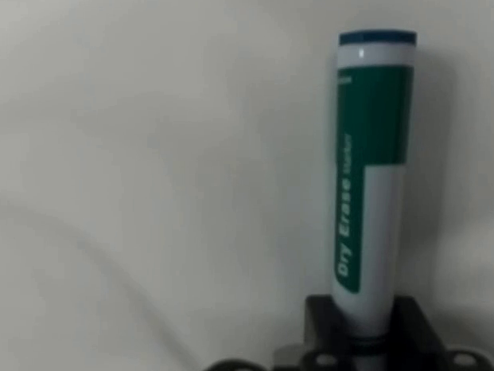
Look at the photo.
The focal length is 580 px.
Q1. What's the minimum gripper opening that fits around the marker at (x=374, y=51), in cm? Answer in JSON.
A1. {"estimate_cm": 1.6}

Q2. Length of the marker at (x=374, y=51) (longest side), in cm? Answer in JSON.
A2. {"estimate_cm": 7.6}

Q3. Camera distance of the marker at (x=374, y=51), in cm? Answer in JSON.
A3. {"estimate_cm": 13.3}

